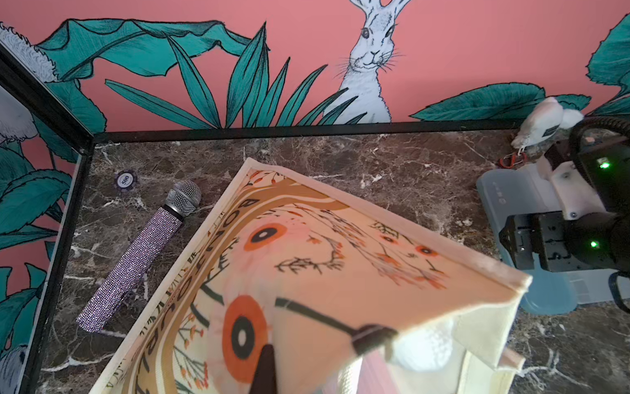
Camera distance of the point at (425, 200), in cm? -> 50.3
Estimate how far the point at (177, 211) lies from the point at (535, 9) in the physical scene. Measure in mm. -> 576
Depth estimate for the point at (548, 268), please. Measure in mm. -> 363
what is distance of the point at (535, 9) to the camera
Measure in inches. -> 16.7
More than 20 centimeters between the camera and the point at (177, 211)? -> yep
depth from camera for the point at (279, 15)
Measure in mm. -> 369
